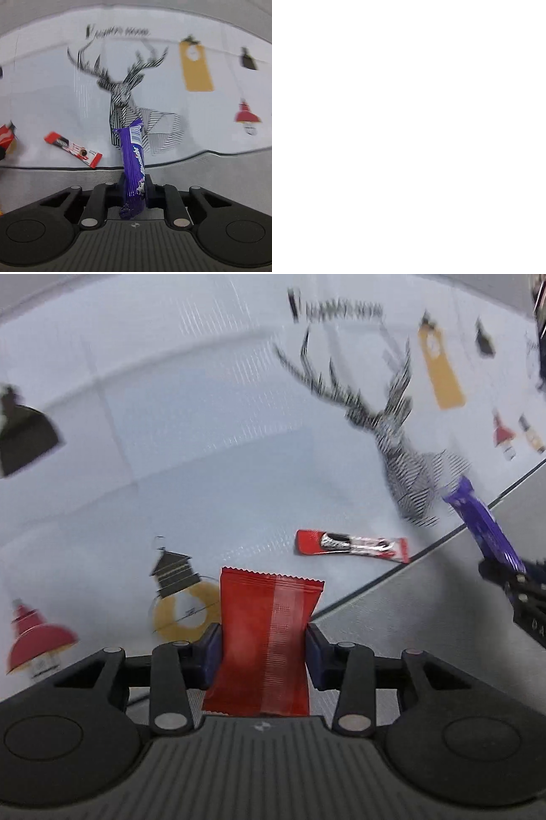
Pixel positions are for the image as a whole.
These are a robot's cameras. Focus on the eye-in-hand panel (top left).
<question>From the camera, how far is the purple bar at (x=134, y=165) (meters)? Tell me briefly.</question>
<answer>In this image, the depth of the purple bar at (x=134, y=165) is roughly 0.135 meters.</answer>
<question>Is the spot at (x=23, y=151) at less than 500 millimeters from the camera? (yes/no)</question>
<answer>Yes.</answer>
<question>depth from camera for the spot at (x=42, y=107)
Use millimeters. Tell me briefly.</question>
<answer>Measured from the camera, the spot at (x=42, y=107) is 241 millimeters away.</answer>
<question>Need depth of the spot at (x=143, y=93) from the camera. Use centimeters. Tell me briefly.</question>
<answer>The z-distance from the camera to the spot at (x=143, y=93) is 24.7 centimeters.</answer>
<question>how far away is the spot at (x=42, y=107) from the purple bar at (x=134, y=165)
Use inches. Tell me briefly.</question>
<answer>The purple bar at (x=134, y=165) and the spot at (x=42, y=107) sit about 8.3 inches from each other.</answer>
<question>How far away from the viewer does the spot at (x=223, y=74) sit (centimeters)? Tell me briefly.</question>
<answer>In this image, the depth of the spot at (x=223, y=74) is roughly 27.7 centimeters.</answer>
